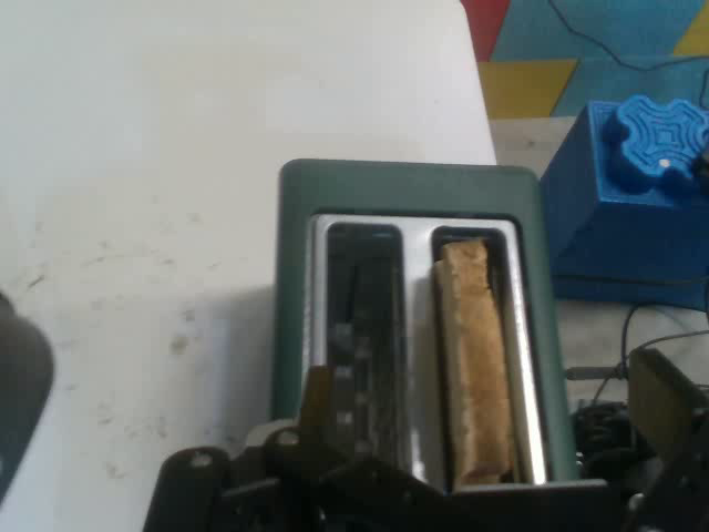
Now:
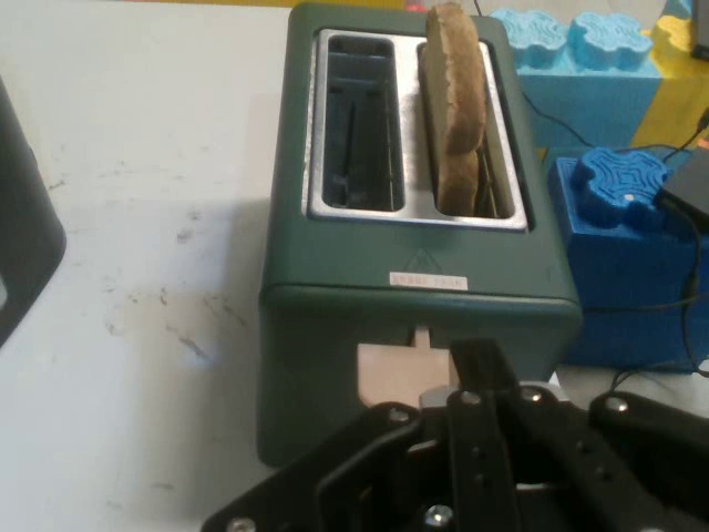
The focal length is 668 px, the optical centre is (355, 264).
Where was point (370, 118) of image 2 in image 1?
[377, 273]
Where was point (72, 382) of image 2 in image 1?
out of view
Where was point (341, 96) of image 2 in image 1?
[343, 261]
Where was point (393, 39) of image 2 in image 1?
[403, 225]
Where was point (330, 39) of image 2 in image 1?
[329, 227]
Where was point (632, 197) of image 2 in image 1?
[667, 163]
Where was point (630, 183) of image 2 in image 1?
[668, 143]
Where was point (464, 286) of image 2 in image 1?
out of view
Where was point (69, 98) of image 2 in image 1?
[39, 150]
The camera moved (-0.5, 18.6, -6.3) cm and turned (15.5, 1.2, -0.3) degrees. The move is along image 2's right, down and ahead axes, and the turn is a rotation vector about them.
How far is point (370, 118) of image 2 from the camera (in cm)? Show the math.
Same point in image 1: (377, 273)
Lens distortion: small
Without the rotation = (377, 273) rotated by (-15.5, -1.2, 0.3) degrees = (363, 459)
Shift in y = 459 − 118 = 341 px
Pixels from centre = 459 − 264 = 195 px
Depth = (focal length × move down − pixels from centre × move ahead) ÷ shift = (668 × 18.6 − 195 × (-6.3)) ÷ 341 = (12424.8 − (-1228.5)) ÷ 341 = 13653.3 ÷ 341 = 40.0 cm
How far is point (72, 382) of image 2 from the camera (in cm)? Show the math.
Same point in image 1: out of view, so can't triangulate
Estimated depth ≈ 38.8 cm
